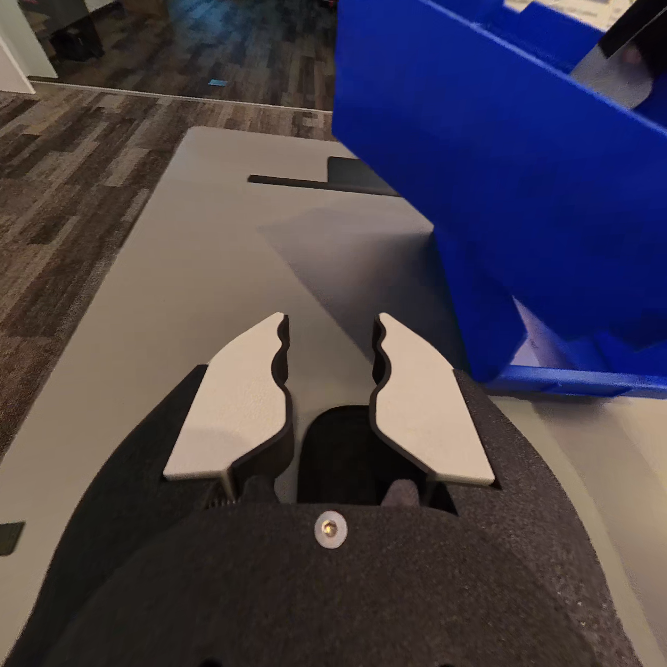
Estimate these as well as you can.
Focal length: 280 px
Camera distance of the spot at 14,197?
Close to 1.456m.
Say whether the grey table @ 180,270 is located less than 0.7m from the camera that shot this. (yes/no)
yes
